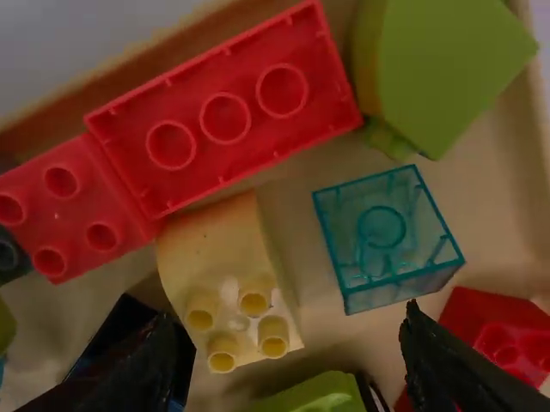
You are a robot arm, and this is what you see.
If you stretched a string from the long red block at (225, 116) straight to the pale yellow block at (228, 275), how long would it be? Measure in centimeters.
4.5 centimeters

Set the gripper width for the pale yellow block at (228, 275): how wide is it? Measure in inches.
1.3 inches

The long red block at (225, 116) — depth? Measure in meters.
0.089 meters

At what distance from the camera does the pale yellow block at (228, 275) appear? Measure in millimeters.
98 millimeters

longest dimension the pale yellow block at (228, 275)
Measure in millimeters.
50 millimeters

